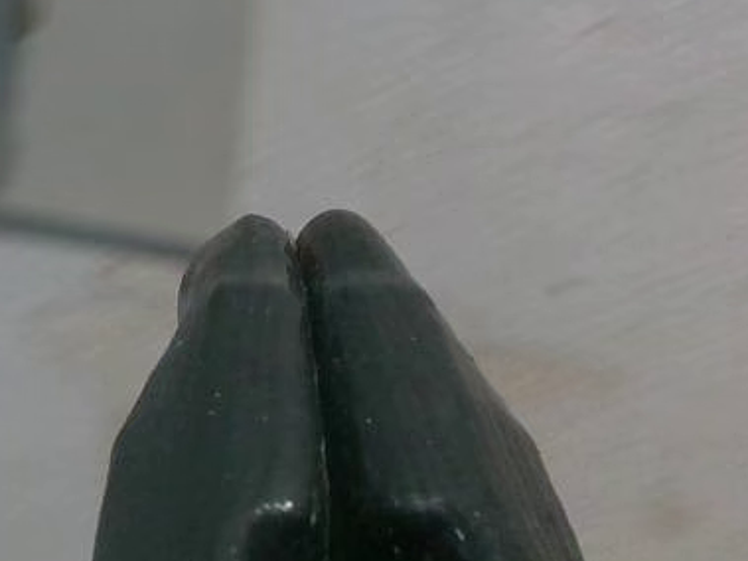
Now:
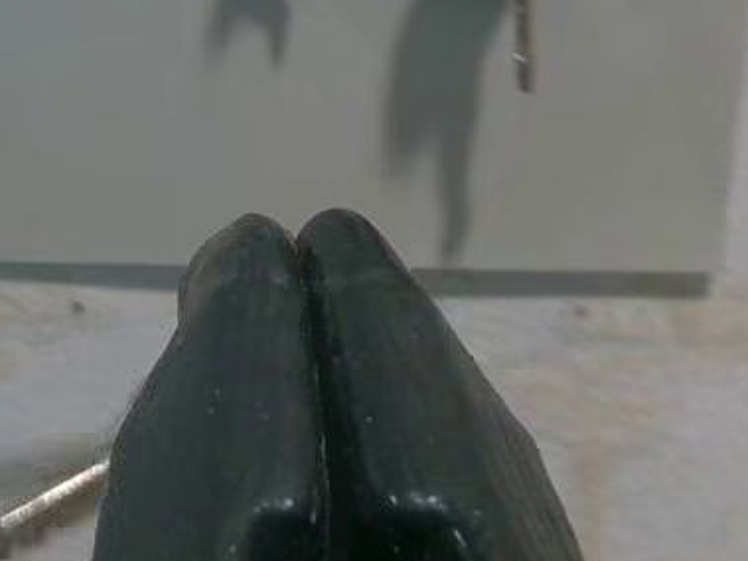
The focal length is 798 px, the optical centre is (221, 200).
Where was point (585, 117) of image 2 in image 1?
[119, 71]
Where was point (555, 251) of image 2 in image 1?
[96, 202]
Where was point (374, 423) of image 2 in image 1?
on the gripper
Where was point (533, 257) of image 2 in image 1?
[76, 205]
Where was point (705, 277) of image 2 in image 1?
hidden
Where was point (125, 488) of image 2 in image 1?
on the gripper
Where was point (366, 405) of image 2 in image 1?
on the gripper
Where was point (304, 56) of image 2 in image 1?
out of view
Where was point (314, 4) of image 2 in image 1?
out of view
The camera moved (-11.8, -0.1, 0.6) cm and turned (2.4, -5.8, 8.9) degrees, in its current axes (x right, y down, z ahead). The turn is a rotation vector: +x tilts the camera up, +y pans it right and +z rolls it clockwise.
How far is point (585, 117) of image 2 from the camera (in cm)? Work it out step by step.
In image 1: (119, 71)
Lens distortion: small
Without the rotation = (119, 71) rotated by (-2.4, 5.8, -8.9) degrees = (185, 117)
Disparity in x = 185 - 585 = -400 px
Pixels from centre = 185 - 221 = -36 px
Depth = (focal length × move right - pixels from centre × move ahead) / disparity = (798 × (-11.8) - (-36) × 0.6) / (-400) = (-9416.4 - (-21.6)) / (-400) = -9394.8 / (-400) = 23.5 cm
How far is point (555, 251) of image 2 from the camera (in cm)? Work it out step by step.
In image 1: (96, 202)
Lens distortion: small
Without the rotation = (96, 202) rotated by (-2.4, 5.8, -8.9) degrees = (182, 248)
Disparity in x = 182 - 555 = -373 px
Pixels from centre = 182 - 221 = -39 px
Depth = (focal length × move right - pixels from centre × move ahead) / disparity = (798 × (-11.8) - (-39) × 0.6) / (-373) = (-9416.4 - (-23.4)) / (-373) = -9393 / (-373) = 25.2 cm
